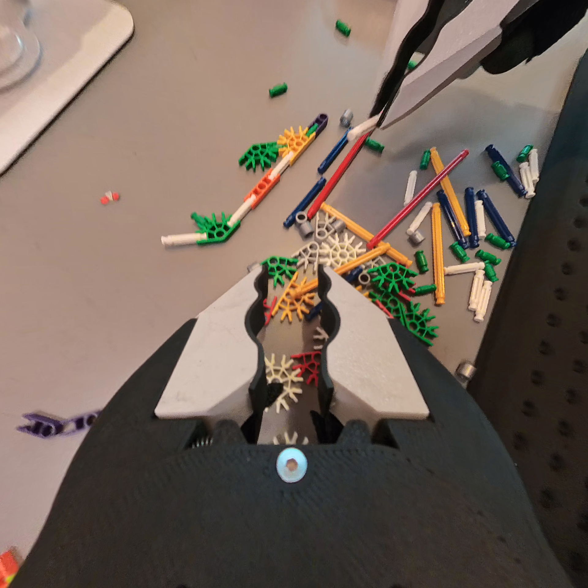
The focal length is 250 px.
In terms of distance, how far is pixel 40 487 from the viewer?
0.153 meters

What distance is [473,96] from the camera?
0.244 m

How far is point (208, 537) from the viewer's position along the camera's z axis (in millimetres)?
41

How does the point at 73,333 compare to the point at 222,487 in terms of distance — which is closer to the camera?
the point at 222,487

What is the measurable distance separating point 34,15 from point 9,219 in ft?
0.714

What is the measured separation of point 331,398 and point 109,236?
213 mm

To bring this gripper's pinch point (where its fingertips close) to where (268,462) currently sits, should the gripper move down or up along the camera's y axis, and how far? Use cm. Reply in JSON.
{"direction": "down", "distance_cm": 4.9}

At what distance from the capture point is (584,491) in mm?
146

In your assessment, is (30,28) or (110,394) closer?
(110,394)

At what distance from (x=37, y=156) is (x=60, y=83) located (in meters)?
0.075

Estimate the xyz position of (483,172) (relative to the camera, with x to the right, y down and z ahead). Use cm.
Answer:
(17.2, -11.0, 22.3)

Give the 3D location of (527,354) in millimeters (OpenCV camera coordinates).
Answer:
(158, 41, 167)

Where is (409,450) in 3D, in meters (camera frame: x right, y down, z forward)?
(0.026, 0.035, 0.055)

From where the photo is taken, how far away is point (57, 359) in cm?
17.1

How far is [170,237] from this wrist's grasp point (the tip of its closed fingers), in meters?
0.105

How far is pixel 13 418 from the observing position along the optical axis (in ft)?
0.531

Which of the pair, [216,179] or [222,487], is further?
[216,179]

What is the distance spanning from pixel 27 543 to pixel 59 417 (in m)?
0.068

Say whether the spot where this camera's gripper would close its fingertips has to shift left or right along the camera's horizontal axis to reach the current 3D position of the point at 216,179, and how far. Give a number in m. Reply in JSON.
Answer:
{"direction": "left", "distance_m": 0.066}

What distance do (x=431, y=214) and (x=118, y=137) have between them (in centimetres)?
27.9

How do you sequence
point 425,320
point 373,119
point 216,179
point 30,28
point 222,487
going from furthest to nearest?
point 30,28, point 216,179, point 425,320, point 373,119, point 222,487

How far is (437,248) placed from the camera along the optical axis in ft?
0.649

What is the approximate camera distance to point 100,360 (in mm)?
173

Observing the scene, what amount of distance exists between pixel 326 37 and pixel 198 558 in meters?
0.377

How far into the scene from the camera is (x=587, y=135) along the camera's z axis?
0.696 ft

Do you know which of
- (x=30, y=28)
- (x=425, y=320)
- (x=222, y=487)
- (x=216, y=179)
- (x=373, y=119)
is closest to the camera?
(x=222, y=487)

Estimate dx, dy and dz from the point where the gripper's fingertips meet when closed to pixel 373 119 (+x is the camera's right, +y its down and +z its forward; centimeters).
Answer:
(5.2, -9.9, 1.1)
